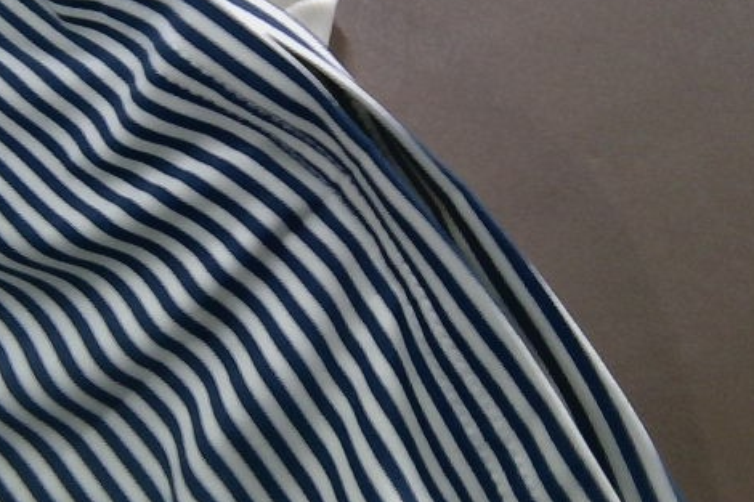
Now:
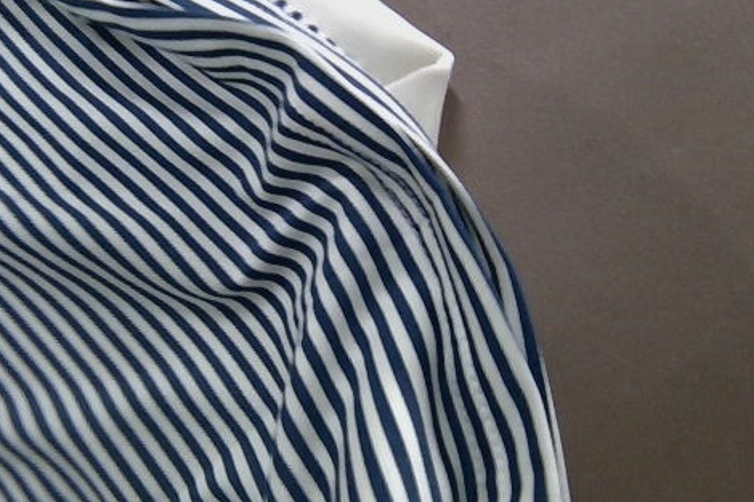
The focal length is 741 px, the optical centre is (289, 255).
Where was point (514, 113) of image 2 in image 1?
[406, 107]
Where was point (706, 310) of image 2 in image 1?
[619, 355]
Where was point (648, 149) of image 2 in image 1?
[560, 158]
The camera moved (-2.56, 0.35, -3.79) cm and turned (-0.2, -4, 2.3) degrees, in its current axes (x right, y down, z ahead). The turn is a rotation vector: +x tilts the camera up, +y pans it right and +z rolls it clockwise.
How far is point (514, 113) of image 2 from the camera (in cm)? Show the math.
Match in image 1: (406, 107)
Lens distortion: small
With the camera's turn undone = (406, 107) rotated by (0.2, 4, -2.3) degrees = (454, 97)
Disparity in x = 454 - 514 = -60 px
Pixels from centre = 454 - 289 = 165 px
Depth = (focal length · move right - pixels from centre · move ahead) / disparity = (741 · (-2.56) - 165 · (-3.79)) / (-60) = (-1896.96 - (-625.35)) / (-60) = -1271.61 / (-60) = 21.2 cm
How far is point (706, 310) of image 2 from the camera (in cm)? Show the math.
Match in image 1: (619, 355)
Lens distortion: small
With the camera's turn undone = (619, 355) rotated by (0.2, 4, -2.3) degrees = (687, 341)
Disparity in y = 341 - 310 = 31 px
Pixels from centre = 341 - 255 = 86 px
Depth = (focal length · move down - pixels from centre · move ahead) / disparity = (741 · 0.35 - 86 · (-3.79)) / 31 = (259.35 - (-325.94)) / 31 = 585.29 / 31 = 18.9 cm
